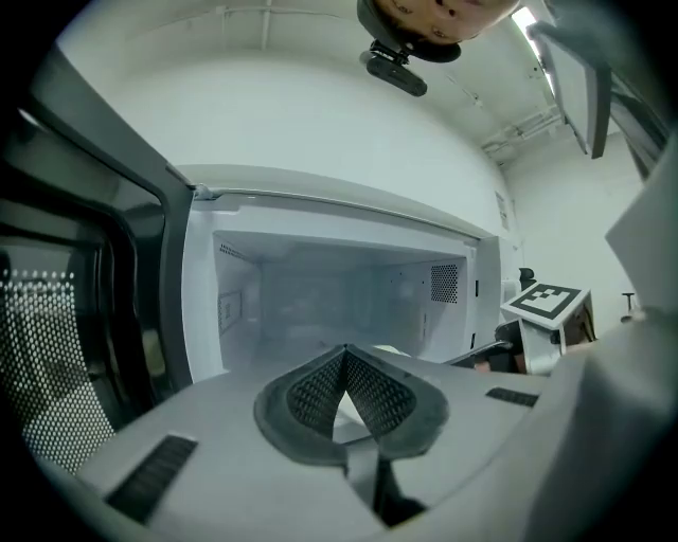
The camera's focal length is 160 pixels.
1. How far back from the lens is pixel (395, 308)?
0.318 metres
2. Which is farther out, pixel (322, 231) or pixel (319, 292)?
Pixel (319, 292)
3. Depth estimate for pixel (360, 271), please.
0.410 metres
